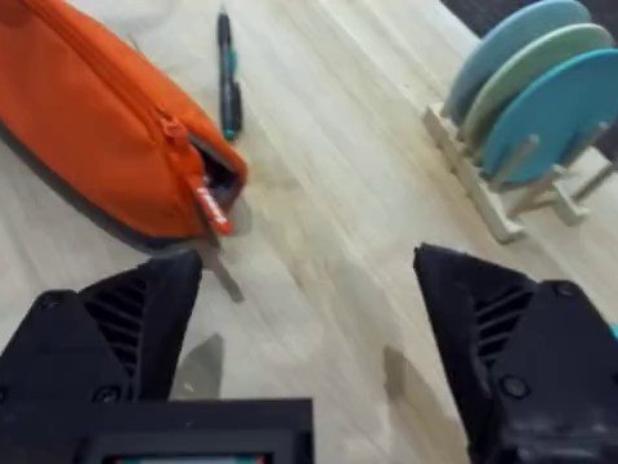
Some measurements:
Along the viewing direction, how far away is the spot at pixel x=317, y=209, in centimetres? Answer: Approx. 33.3cm
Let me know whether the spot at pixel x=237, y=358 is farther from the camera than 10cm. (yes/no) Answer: Yes
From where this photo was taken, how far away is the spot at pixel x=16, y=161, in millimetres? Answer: Approx. 304mm
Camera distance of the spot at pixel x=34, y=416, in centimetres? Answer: Approx. 10.3cm
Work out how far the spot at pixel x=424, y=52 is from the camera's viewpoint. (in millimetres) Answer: Approx. 447mm
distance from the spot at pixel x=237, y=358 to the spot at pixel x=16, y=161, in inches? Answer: Approx. 7.6in
